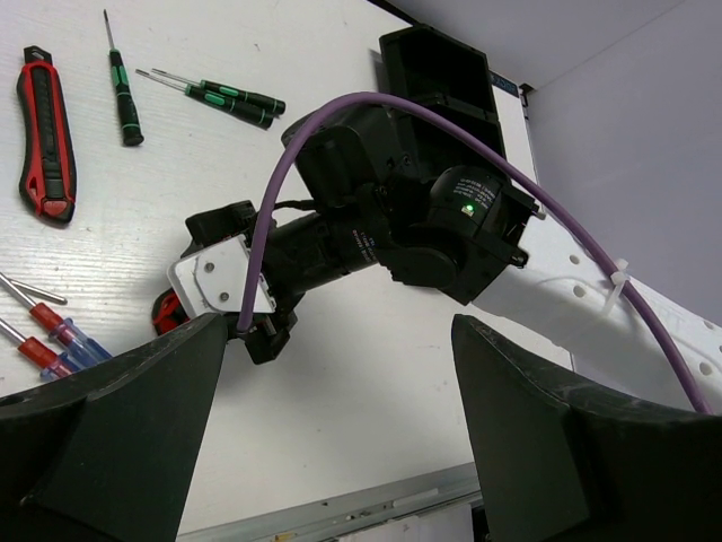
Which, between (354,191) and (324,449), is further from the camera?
(324,449)

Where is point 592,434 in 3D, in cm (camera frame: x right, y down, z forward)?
(3.4, 2.2, 6.2)

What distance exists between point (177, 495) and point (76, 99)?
425mm

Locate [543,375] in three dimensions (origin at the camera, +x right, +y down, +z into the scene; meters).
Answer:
(0.039, 0.021, 0.091)

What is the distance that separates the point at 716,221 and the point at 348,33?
646 mm

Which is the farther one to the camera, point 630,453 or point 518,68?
point 518,68

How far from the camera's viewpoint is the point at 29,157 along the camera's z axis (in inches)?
14.32

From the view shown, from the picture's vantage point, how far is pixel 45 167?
0.365 meters

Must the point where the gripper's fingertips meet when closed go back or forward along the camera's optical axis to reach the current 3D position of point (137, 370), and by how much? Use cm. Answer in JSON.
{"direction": "back", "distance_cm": 5.6}

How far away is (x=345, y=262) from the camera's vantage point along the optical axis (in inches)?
13.12

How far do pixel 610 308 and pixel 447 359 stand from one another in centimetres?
35.6

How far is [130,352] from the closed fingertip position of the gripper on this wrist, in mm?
65

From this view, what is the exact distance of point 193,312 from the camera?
0.881 ft

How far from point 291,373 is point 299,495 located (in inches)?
4.79

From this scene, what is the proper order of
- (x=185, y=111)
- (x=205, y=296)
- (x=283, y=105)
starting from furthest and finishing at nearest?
1. (x=283, y=105)
2. (x=185, y=111)
3. (x=205, y=296)

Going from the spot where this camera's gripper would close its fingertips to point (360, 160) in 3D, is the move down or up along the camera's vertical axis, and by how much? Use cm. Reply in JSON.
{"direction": "up", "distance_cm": 8.9}

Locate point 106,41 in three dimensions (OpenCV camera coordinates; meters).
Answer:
(-0.245, -0.233, 0.437)

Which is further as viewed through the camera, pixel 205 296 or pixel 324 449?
pixel 324 449

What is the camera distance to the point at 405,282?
0.303m

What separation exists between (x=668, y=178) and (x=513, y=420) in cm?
85.4

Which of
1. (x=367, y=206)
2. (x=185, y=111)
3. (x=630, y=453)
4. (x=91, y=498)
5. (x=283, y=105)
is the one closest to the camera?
(x=630, y=453)

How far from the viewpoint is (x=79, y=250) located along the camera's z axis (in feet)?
1.254

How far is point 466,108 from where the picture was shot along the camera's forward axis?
639 mm

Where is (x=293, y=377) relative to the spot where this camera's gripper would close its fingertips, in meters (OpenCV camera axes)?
(-0.057, 0.092, 0.323)

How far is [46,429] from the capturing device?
0.215 ft

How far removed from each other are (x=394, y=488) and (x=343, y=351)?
17.0 centimetres

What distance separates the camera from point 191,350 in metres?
0.121
